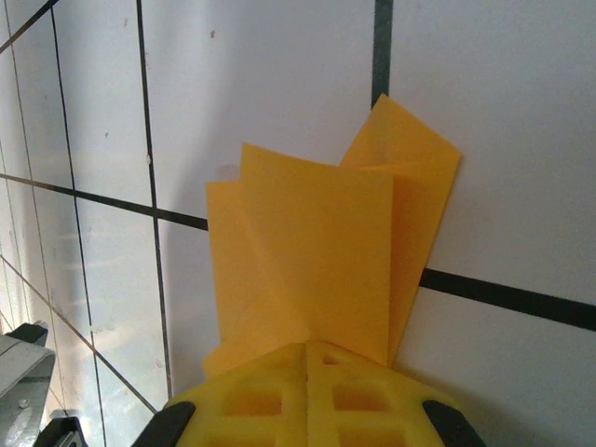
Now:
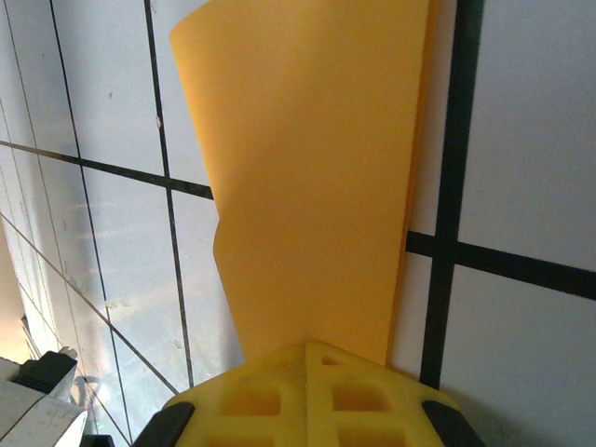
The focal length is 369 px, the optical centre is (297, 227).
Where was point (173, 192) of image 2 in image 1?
[159, 221]
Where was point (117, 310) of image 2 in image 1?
[102, 334]
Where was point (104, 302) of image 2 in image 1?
[89, 327]
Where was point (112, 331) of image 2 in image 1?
[95, 356]
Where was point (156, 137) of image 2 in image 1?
[146, 172]
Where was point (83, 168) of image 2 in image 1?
[76, 199]
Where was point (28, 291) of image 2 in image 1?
[10, 323]
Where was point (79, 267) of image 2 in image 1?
[66, 295]
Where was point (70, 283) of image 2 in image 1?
[55, 310]
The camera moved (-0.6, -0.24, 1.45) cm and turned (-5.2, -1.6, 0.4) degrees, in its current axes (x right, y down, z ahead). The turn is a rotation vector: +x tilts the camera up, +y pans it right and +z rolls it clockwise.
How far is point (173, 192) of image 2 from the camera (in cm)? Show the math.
Same point in image 1: (159, 221)
Lens distortion: small
Corrected for the turn = (159, 221) rotated by (5.2, 1.6, -0.4) degrees = (170, 189)
Shift in x = 170 − 173 = -3 px, too small to triangulate
Estimated depth ≈ 12.9 cm
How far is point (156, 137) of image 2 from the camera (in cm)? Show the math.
Same point in image 1: (146, 172)
Lens distortion: small
Corrected for the turn = (146, 172) rotated by (5.2, 1.6, -0.4) degrees = (155, 139)
Shift in y = 139 − 137 = 2 px, too small to triangulate
Estimated depth ≈ 12.8 cm
